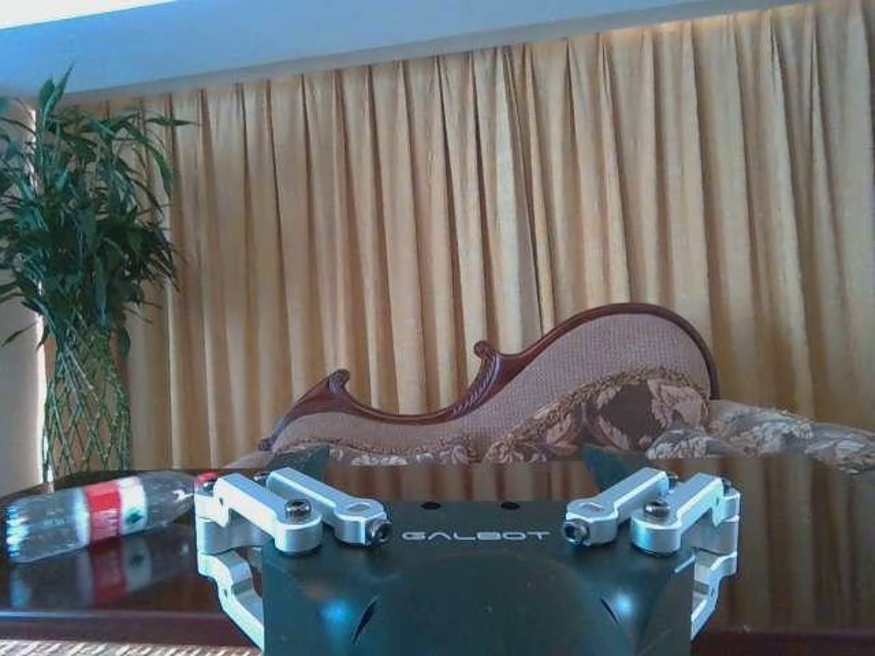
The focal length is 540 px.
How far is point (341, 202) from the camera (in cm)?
263.0
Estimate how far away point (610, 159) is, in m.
2.462
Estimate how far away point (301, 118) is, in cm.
266.4
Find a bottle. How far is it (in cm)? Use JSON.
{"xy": [47, 525], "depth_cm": 52.9}
